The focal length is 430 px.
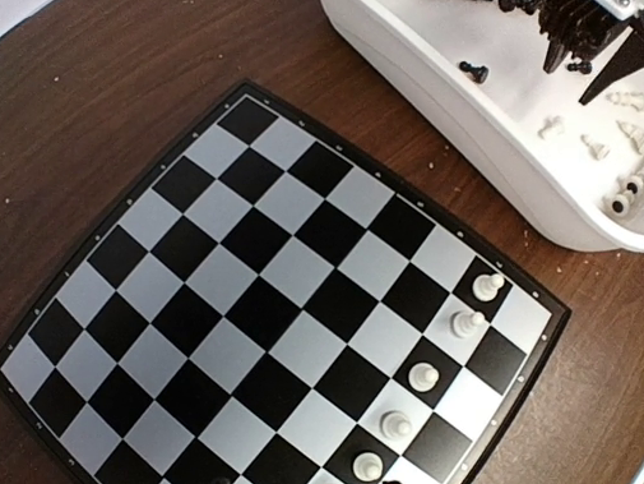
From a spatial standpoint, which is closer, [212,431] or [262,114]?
[212,431]

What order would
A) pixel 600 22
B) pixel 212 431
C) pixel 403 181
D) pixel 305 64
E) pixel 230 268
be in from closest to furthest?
1. pixel 600 22
2. pixel 212 431
3. pixel 230 268
4. pixel 403 181
5. pixel 305 64

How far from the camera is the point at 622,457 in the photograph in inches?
9.02

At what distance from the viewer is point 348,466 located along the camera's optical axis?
212 millimetres

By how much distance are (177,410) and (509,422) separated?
19.4 centimetres

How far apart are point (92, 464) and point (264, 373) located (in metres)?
0.119

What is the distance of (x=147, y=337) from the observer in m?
0.231

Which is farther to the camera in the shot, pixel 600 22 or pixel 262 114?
pixel 262 114

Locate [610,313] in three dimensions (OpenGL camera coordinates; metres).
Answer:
(0.214, -0.048, -0.267)

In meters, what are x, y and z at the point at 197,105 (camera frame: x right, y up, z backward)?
(-0.094, 0.106, -0.309)

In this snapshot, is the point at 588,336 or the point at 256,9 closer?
the point at 588,336

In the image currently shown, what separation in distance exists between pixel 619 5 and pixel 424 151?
17.3 cm

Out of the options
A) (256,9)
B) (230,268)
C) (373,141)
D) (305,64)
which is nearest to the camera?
(230,268)

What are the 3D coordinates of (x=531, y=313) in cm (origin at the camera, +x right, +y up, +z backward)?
(13.2, -4.3, -24.7)

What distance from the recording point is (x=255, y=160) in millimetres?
275

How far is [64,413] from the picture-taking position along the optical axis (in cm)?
21.2

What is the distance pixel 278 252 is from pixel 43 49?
0.328 m

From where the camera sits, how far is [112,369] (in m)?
0.223

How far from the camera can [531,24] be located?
1.194 ft

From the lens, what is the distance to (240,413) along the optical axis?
0.219 metres

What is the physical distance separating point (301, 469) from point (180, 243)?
15.0 cm

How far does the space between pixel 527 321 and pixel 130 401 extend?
24.4 cm

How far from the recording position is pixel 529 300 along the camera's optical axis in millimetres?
250
